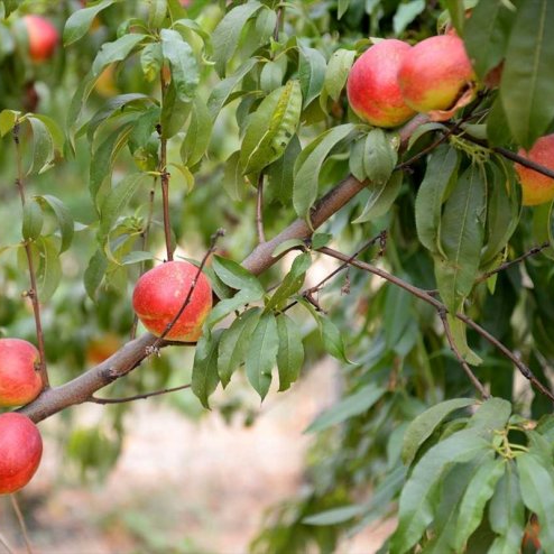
How far apart are the ripe peach at (x=379, y=85) and the thin twig at (x=30, y=264) in real space, point to point? 338 millimeters.
In this image, is the green leaf at (x=461, y=238) narrower than 20 millimeters? Yes or no? No.
Which would be longer on a tape measure, the thin twig at (x=30, y=264) or the green leaf at (x=461, y=238)? The thin twig.
